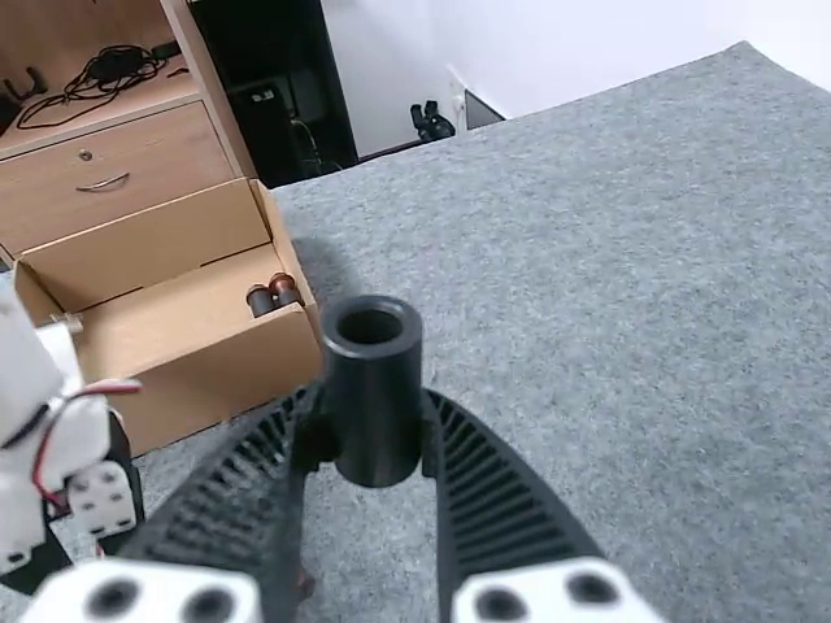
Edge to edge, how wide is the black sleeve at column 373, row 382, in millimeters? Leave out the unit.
20

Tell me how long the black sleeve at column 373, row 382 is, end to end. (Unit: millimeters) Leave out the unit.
42

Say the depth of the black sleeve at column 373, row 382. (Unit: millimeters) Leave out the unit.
113

